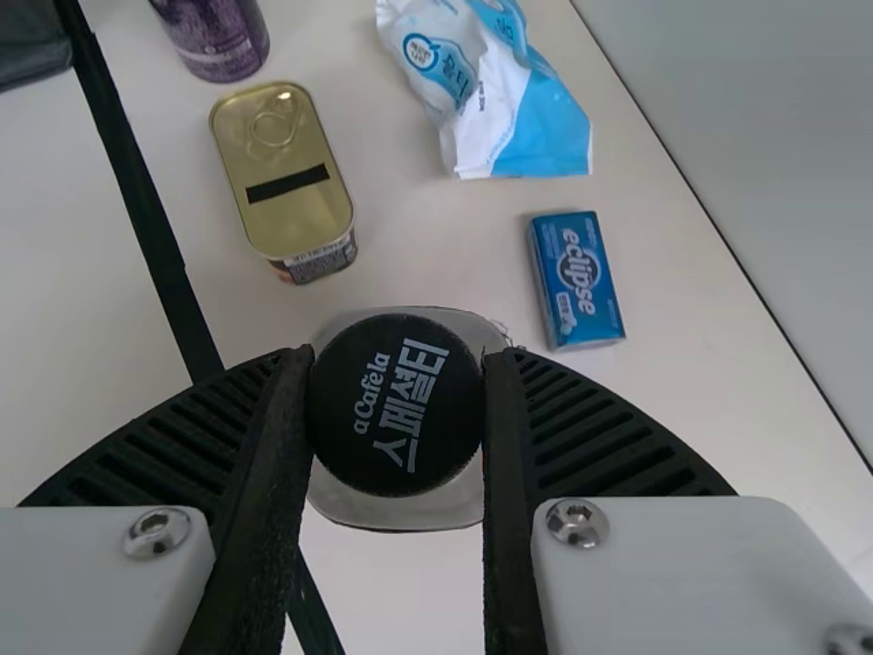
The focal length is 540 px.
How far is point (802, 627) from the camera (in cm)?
5.1
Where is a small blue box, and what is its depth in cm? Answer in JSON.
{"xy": [579, 281], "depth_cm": 29.9}
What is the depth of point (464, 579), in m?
0.275
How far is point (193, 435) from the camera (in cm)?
8.6
